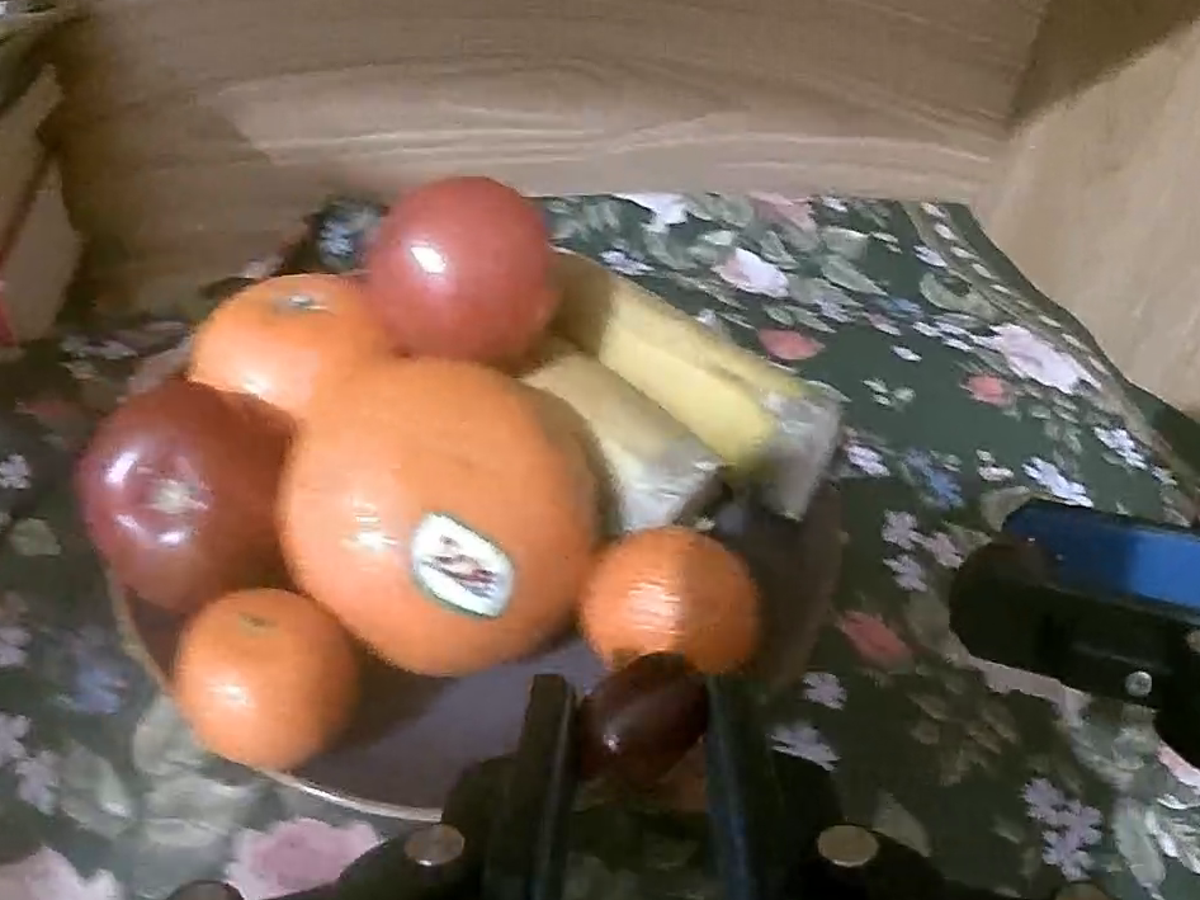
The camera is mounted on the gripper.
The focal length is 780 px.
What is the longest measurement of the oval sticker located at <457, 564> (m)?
It measures roughly 0.02 m.

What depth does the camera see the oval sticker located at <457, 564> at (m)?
About 0.14 m from the camera.

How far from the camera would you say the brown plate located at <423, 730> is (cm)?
That's 15 cm.

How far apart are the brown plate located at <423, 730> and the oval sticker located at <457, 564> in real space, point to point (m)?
Close to 0.04 m.

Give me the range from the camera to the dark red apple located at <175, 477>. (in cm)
Depth: 14 cm.

